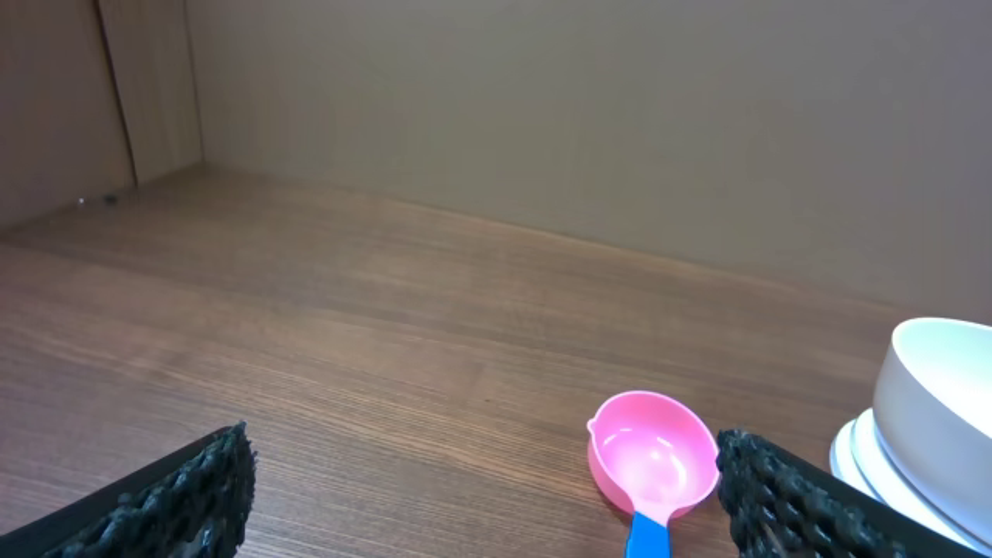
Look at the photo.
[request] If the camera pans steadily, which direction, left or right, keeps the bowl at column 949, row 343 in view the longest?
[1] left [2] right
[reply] [2] right
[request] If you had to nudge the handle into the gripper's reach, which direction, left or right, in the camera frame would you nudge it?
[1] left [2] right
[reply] [1] left
